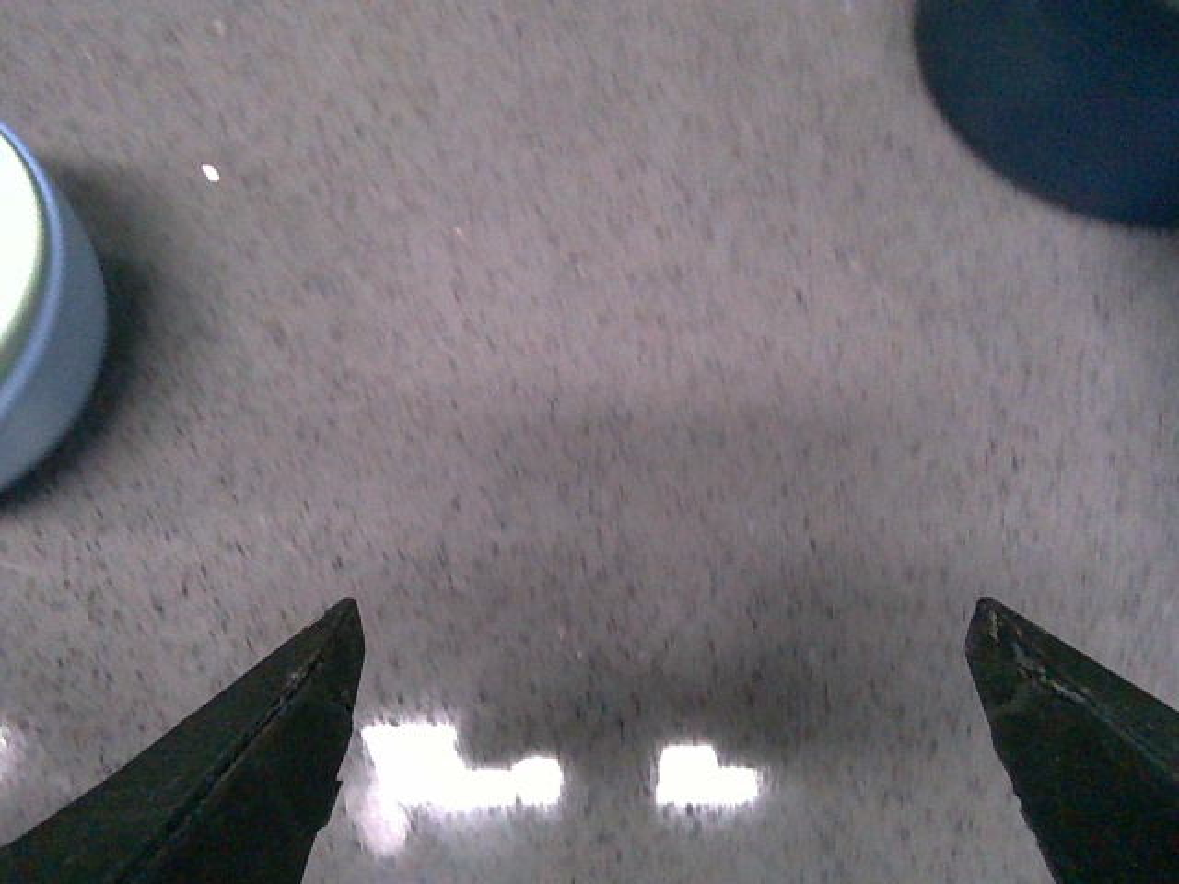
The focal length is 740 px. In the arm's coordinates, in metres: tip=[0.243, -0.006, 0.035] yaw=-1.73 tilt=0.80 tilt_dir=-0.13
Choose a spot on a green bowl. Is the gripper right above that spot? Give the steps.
Green bowl: at (13, 251)
Where the gripper would land: (625, 640)
Error right in the picture ≈ -0.155 m
Error up in the picture ≈ 0.091 m
Picture right, in the arm's axes = (cos(yaw), sin(yaw)) = (cos(-1.73), sin(-1.73)) = (-0.159, -0.987)
Picture up, in the arm's axes = (-sin(yaw), cos(yaw)) = (0.987, -0.159)
Move = error right * picture right + error up * picture up = -0.155 * (-0.159, -0.987) + 0.091 * (0.987, -0.159) = (0.114, 0.139) m
New position = tip + move = (0.243, -0.006) + (0.114, 0.139) = (0.357, 0.133) m
Length of the move = sqrt(0.114^2 + 0.139^2) = 0.180 m
Lined up (within 0.02 m)? 0.180 >= 0.02, so no
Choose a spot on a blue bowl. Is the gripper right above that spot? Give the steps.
Blue bowl: at (43, 350)
Where the gripper would land: (625, 640)
Error right in the picture ≈ -0.151 m
Error up in the picture ≈ 0.068 m
Picture right, in the arm's axes = (cos(yaw), sin(yaw)) = (cos(-1.73), sin(-1.73)) = (-0.159, -0.987)
Picture up, in the arm's axes = (-sin(yaw), cos(yaw)) = (0.987, -0.159)
Move = error right * picture right + error up * picture up = -0.151 * (-0.159, -0.987) + 0.068 * (0.987, -0.159) = (0.091, 0.138) m
New position = tip + move = (0.243, -0.006) + (0.091, 0.138) = (0.334, 0.132) m
Length of the move = sqrt(0.091^2 + 0.138^2) = 0.165 m
Lined up (within 0.02 m)? 0.165 >= 0.02, so no
